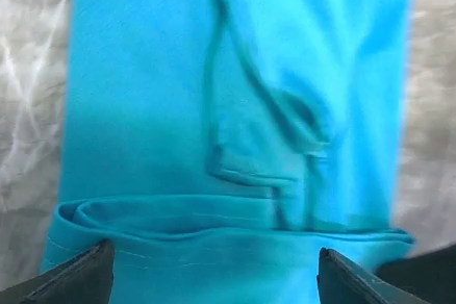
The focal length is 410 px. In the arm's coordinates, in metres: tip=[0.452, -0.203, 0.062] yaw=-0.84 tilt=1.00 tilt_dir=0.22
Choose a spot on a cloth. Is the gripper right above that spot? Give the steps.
Cloth: at (235, 105)
Where the gripper would land: (173, 244)
Error right in the picture ≈ 0.033 m
Error up in the picture ≈ 0.063 m
Picture right, in the arm's axes = (cos(yaw), sin(yaw)) = (cos(-0.84), sin(-0.84)) = (0.667, -0.745)
Picture up, in the arm's axes = (-sin(yaw), cos(yaw)) = (0.745, 0.667)
Move = error right · picture right + error up · picture up = 0.033 · (0.667, -0.745) + 0.063 · (0.745, 0.667) = (0.069, 0.017) m
Target = tip + move = (0.452, -0.203) + (0.069, 0.017) = (0.521, -0.186) m
Distance to move = √(0.069² + 0.017²) = 0.071 m
Lined up (within 0.02 m)? 0.071 ≥ 0.02, so no
